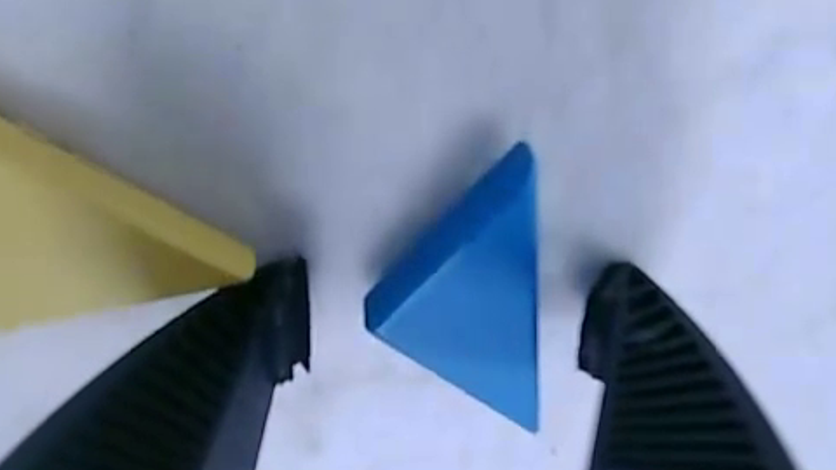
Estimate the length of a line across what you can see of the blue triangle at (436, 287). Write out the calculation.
Actual span: about 2.7 cm
Edges: (371, 288), (536, 287)
Apparent span = sqrt((536 - 371)^2 + (288 - 287)^2) = 165 px
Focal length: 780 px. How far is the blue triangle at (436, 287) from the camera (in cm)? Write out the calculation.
Depth = focal length * actual span / apparent span = 780 * 2.7 / 165 = 12.8 cm
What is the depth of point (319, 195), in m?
0.12
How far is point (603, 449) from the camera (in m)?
0.09
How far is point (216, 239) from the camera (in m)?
0.12
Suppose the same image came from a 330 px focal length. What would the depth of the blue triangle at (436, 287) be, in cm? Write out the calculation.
Depth = focal length * actual span / apparent span = 330 * 2.7 / 165 = 5.4 cm
